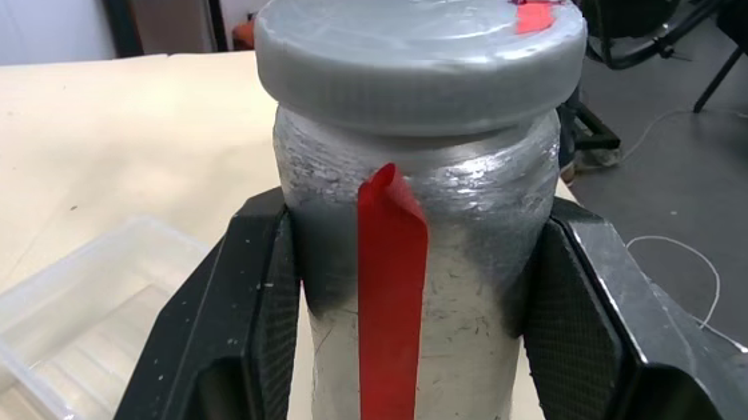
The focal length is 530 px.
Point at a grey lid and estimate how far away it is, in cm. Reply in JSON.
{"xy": [390, 52], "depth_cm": 6.2}
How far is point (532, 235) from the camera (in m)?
0.077
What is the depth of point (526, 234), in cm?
7.5
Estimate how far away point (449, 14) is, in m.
0.075
